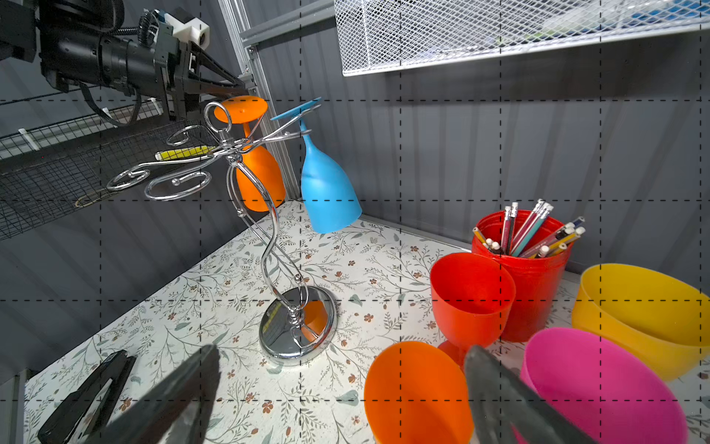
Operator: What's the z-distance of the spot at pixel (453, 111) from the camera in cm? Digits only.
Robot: 45.8
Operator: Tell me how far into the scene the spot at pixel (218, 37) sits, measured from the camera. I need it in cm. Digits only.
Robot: 66.1
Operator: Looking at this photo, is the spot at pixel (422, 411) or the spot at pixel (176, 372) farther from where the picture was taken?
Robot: spot at pixel (422, 411)
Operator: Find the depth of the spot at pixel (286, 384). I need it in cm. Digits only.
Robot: 38.7
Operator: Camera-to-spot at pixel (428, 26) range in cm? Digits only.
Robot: 31.3
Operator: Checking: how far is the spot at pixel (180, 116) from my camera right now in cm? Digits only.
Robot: 34.2
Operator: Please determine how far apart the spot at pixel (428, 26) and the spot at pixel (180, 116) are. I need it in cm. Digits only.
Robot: 34.5
